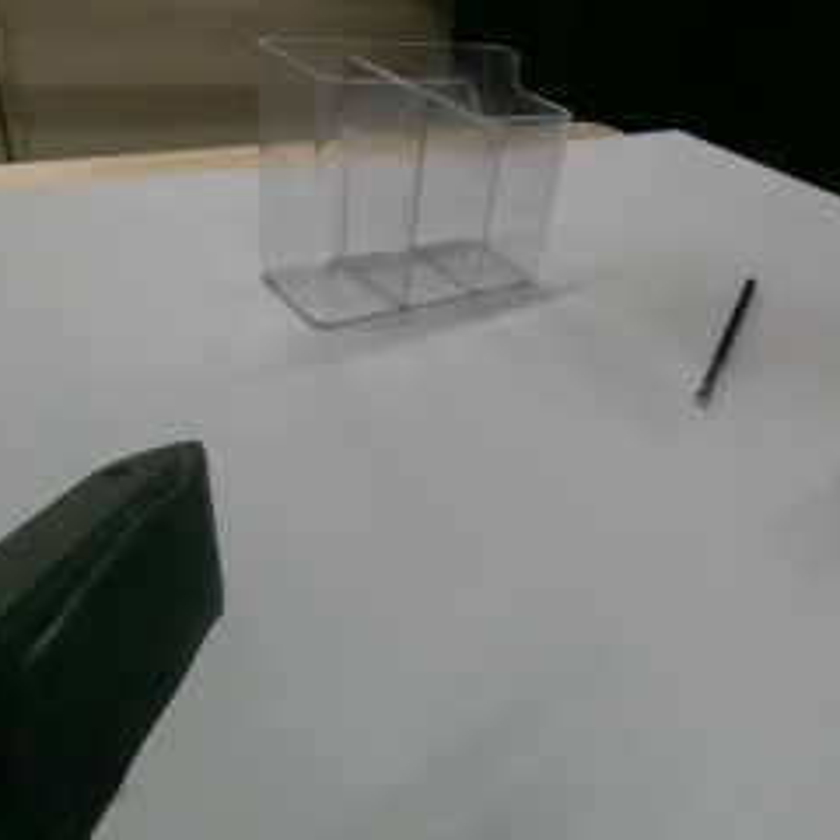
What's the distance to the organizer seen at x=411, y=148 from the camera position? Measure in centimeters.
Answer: Approximately 29.6 centimeters.
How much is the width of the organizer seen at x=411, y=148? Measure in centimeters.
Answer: About 13.0 centimeters across.
